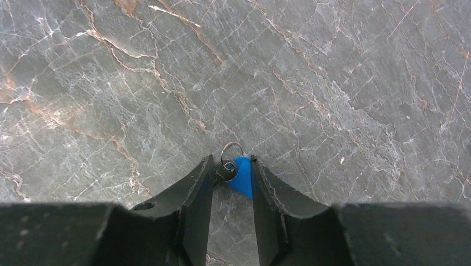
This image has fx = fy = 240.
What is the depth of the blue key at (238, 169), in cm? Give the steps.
Physical size ~ 2.3 cm
Edge pixels: (238, 157), (240, 192)
Size in the image = sqrt((240 - 238)**2 + (192 - 157)**2) = 35 px
Depth = focal length * physical size / size in the image = 240 * 2.3 / 35 = 15.8 cm
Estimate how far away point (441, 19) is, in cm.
21.5
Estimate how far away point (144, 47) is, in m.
0.148
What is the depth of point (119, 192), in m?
0.141
